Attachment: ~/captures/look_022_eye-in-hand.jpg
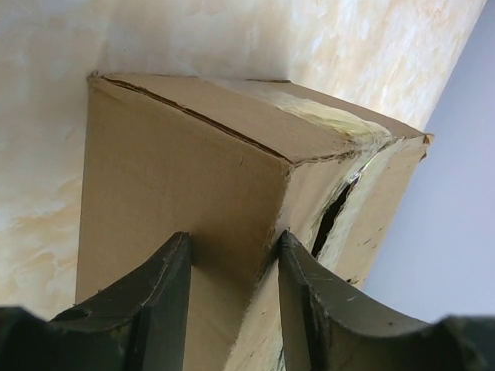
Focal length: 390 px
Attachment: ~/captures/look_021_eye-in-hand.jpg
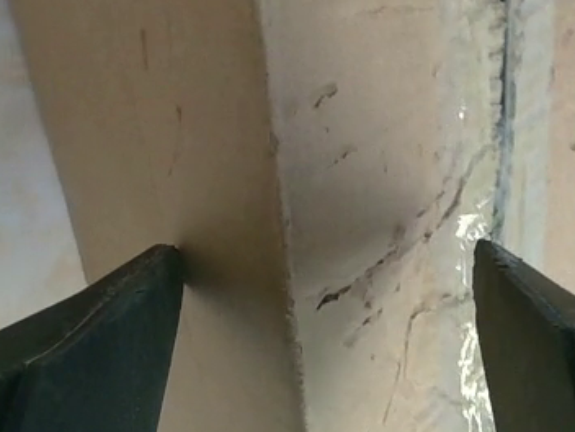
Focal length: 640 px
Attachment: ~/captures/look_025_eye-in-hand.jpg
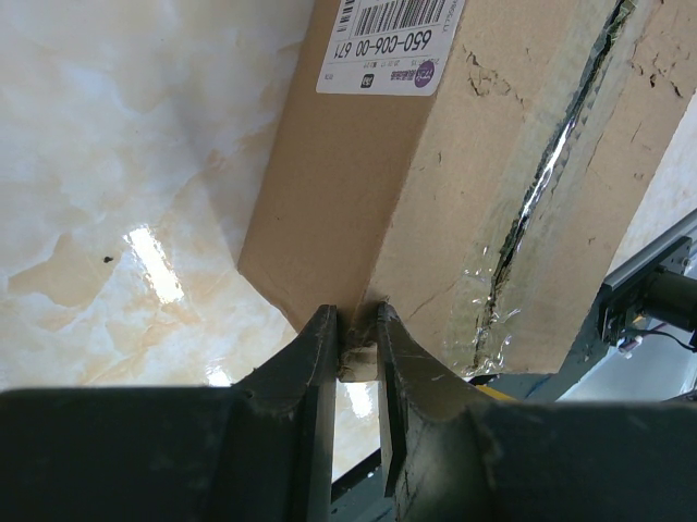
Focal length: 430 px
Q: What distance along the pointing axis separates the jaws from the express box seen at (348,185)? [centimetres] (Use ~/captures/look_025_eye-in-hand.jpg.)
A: ~3.6 cm
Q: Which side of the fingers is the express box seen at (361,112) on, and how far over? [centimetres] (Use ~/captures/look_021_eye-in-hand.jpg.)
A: 0.7 cm to the right
